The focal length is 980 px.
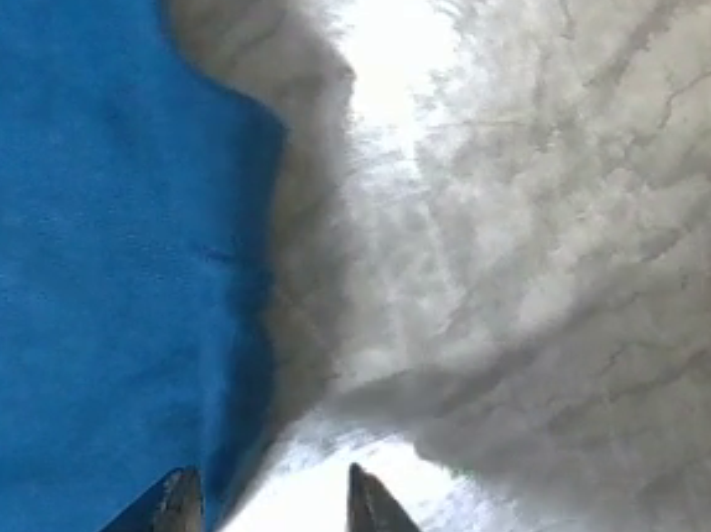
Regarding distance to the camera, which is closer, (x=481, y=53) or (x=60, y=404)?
(x=481, y=53)

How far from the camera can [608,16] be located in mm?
132

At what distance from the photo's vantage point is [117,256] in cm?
16.7

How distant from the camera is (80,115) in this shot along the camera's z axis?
16.3cm

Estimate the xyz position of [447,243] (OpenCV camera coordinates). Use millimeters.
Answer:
(13, -3, 147)

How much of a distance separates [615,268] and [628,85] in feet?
0.081

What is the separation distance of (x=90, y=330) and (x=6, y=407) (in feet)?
0.093

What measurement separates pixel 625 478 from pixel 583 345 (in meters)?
0.022

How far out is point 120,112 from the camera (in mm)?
160

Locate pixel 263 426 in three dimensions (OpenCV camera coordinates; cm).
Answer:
(-1.6, 2.8, 16.6)

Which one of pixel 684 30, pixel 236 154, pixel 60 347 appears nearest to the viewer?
pixel 684 30

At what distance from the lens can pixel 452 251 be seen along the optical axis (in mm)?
147

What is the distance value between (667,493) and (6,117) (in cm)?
12.5

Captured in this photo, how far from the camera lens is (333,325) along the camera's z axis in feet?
0.514

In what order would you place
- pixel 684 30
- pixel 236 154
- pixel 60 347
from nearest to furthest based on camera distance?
pixel 684 30 < pixel 236 154 < pixel 60 347

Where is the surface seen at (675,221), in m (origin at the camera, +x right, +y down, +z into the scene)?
(0.043, -0.006, 0.135)

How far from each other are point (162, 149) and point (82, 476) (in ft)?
0.221

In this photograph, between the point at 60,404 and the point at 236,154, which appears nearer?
the point at 236,154

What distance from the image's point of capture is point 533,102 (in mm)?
138

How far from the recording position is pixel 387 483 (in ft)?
0.524

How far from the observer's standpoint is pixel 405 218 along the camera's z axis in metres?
0.148

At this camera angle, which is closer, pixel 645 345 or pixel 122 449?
pixel 645 345
